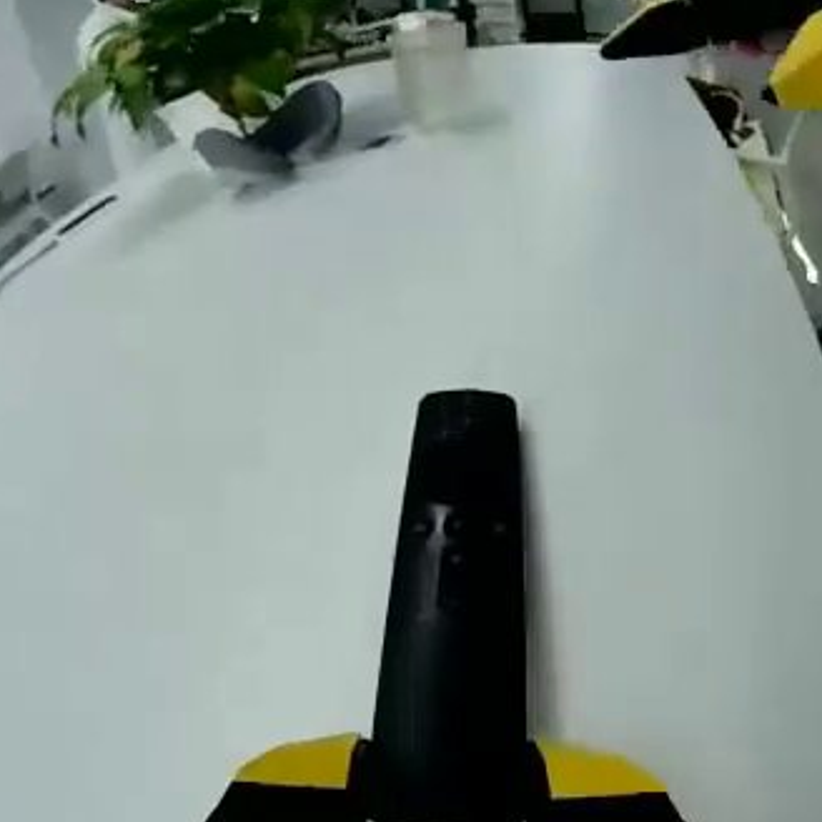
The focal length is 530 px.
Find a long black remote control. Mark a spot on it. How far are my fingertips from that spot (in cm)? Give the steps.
Where the fingertips would meet: pixel (442, 679), depth: about 12.4 cm
Long black remote control: pixel (444, 755), depth: about 10.0 cm
Forward = object depth - fingertip depth = 10.0 - 12.4 = -2.4 cm
Right of the fingertips: about 0.1 cm
Down from the fingertips: about 0.8 cm
Straight-line distance = sqrt(forward^2 + right^2 + down^2) = sqrt((-2.4)^2 + 0.1^2 + 0.8^2) = 2.5 cm
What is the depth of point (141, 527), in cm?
20.6
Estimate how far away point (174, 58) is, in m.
0.378
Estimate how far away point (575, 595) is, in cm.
15.9
